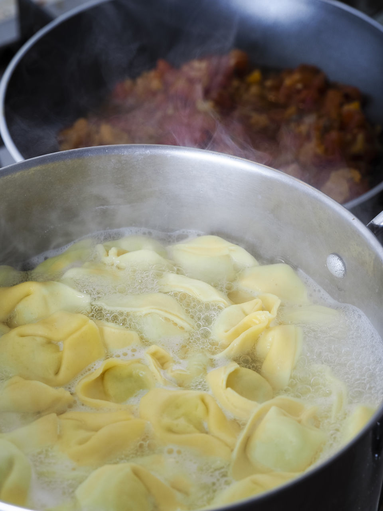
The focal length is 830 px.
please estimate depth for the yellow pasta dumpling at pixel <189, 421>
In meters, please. 0.349 m.
